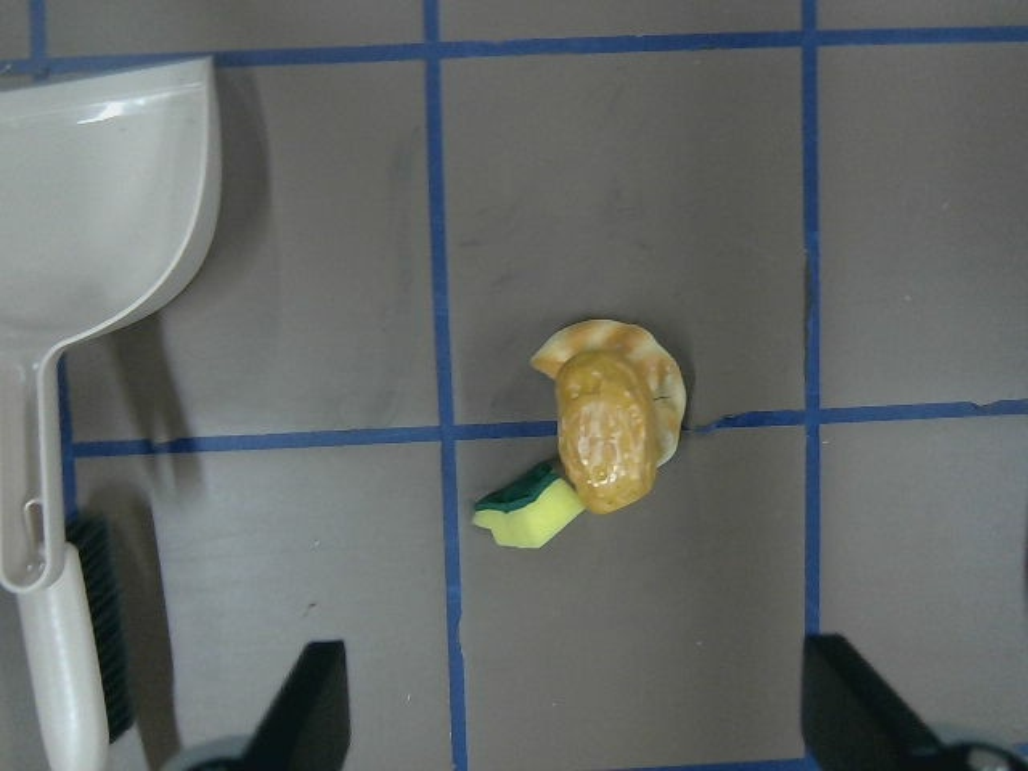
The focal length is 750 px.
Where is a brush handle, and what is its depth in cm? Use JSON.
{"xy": [55, 611], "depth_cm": 42.4}
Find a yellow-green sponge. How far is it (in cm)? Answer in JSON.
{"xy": [526, 513], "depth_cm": 44.0}
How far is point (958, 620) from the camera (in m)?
0.498
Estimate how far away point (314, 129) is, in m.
0.459
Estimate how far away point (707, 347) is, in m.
0.478
